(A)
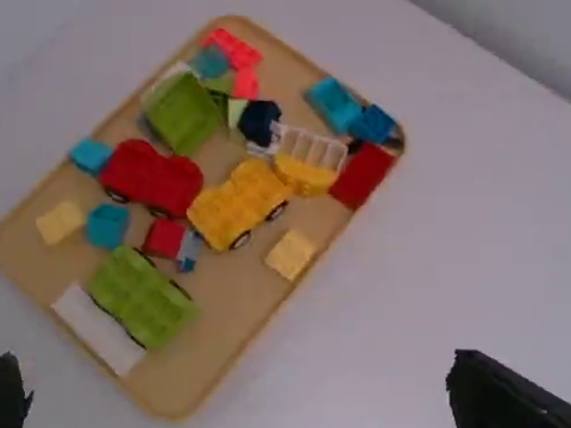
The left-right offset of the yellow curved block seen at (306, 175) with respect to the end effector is three inches right.
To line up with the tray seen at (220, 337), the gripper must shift left.
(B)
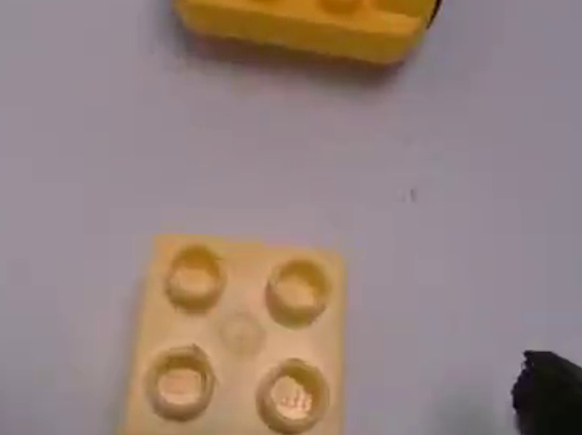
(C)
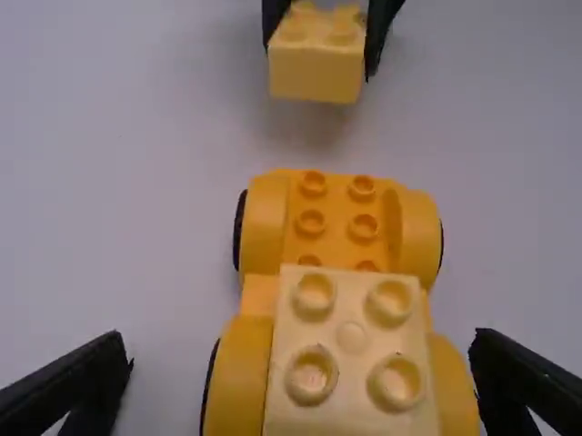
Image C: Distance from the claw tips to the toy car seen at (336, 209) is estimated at two inches.
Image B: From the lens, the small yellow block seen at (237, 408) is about three inches away.
